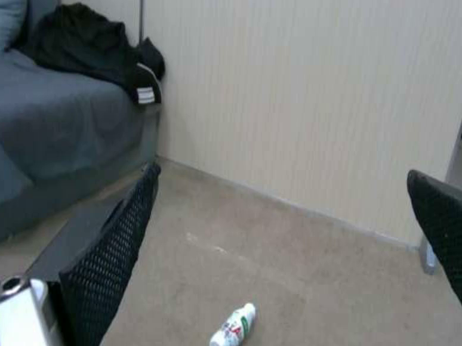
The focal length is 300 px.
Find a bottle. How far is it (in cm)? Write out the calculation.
Location: (233, 334)
Edge pixels: (222, 324), (244, 340)
Size in the image = √((244 - 222)² + (340 - 324)²) = 27 px
Actual size ≈ 5.6 cm
Depth = focal length · actual size / size in the image = 300 · 5.6 / 27 = 62.2 cm
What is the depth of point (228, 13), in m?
1.17
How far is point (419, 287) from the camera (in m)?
0.97
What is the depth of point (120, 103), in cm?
104.4
